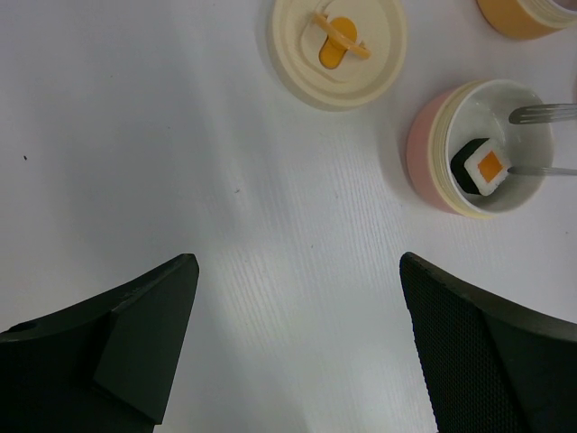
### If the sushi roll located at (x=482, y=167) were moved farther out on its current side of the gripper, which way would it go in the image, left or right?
right

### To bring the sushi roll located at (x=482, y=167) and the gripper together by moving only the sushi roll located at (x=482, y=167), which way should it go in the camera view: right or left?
left

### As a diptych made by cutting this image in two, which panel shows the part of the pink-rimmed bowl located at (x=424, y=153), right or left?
right

